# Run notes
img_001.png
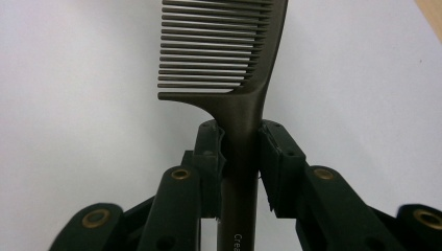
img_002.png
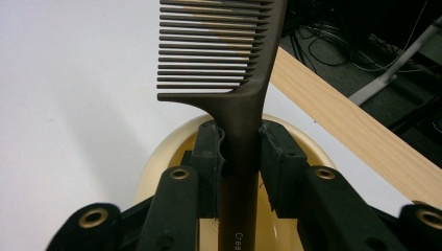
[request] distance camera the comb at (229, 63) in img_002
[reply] approximately 9 cm
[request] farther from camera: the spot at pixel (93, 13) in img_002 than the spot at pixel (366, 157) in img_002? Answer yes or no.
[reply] yes
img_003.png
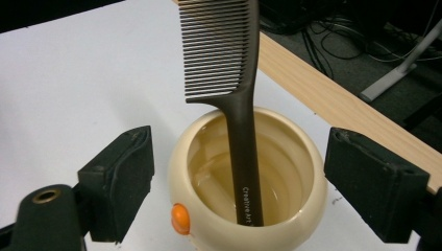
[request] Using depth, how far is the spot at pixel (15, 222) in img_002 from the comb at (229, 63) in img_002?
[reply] approximately 19 cm
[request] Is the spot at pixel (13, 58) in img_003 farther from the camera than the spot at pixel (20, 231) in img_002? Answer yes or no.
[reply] yes
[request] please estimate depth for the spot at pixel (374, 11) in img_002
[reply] approximately 125 cm
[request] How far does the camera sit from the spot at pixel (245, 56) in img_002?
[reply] approximately 9 cm
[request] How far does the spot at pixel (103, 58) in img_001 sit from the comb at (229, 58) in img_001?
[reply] approximately 11 cm
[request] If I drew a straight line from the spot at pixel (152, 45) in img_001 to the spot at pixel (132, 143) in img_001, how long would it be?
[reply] approximately 7 cm
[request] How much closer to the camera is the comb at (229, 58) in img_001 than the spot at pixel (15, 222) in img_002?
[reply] 8 cm
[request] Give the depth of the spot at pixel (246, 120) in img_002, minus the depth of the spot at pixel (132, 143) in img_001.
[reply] -6 cm
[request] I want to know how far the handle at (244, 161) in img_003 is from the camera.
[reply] approximately 13 cm
